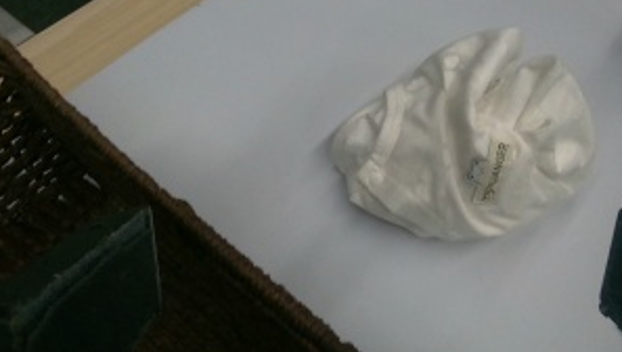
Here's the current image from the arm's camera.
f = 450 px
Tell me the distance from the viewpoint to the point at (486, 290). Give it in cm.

29.2 cm.

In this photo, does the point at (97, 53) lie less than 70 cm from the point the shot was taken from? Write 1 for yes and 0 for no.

1

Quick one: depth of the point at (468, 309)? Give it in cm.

I'd estimate 28.6 cm.

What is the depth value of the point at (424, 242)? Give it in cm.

Roughly 30.9 cm from the viewpoint.

